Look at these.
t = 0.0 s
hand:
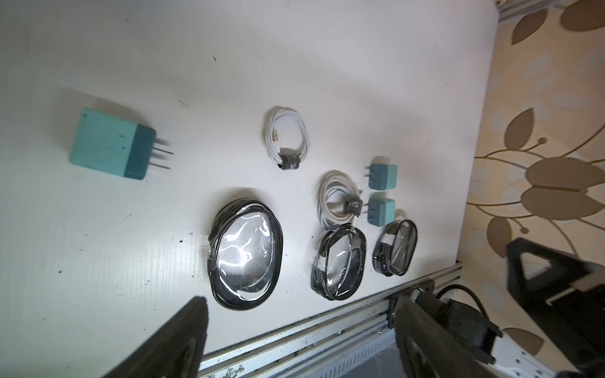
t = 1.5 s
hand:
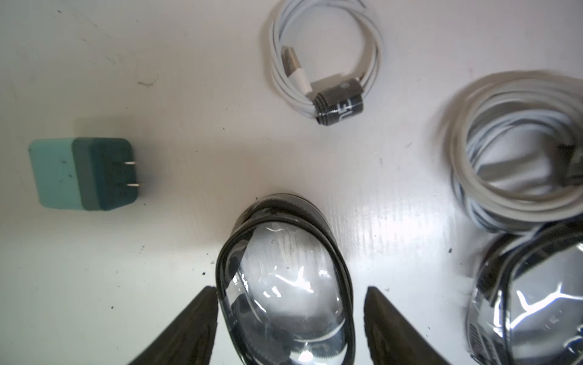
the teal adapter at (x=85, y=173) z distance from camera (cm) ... 11.4
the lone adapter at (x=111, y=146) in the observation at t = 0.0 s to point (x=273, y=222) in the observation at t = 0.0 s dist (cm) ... 15.4
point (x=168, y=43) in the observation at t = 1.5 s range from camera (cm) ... 12.3
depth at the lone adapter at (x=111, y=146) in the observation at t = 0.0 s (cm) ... 15.4
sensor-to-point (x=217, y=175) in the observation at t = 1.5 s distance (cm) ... 13.5
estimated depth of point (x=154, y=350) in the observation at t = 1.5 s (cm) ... 6.1
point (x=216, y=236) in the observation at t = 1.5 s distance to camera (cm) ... 14.2
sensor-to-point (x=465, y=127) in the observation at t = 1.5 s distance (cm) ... 10.9
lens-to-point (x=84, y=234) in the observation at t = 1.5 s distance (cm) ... 15.1
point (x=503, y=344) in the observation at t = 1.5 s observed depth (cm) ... 10.9
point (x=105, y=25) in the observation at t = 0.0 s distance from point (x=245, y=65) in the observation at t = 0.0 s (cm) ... 11.1
